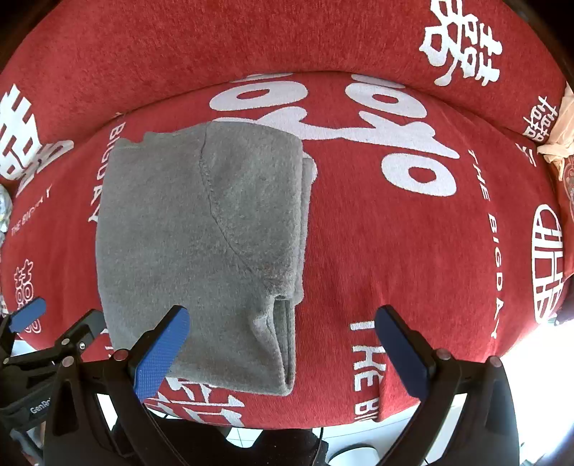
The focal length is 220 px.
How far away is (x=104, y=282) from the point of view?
178mm

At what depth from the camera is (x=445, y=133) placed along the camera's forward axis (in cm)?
25.9

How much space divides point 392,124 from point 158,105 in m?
0.383

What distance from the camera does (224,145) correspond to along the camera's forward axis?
0.662 feet

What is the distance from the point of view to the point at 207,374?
0.175 metres

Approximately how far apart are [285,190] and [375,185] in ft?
0.393

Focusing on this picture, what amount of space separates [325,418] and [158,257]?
0.282 meters

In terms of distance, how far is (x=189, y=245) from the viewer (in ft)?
0.606

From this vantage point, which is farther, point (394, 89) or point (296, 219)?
point (394, 89)

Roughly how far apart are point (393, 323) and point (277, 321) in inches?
4.79

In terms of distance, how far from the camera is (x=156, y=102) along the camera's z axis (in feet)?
0.932

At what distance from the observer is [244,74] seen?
0.264 metres

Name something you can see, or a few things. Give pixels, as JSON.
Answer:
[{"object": "red backrest", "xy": [251, 39]}, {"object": "cream-coloured cloth", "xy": [558, 136]}]

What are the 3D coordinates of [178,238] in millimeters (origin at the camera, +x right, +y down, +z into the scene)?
(-95, -5, 185)

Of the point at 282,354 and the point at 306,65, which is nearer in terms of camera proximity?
the point at 282,354

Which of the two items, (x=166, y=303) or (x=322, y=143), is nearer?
(x=166, y=303)

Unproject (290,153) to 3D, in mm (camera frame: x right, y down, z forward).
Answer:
(8, -90, 206)

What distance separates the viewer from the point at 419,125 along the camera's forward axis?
0.850 feet
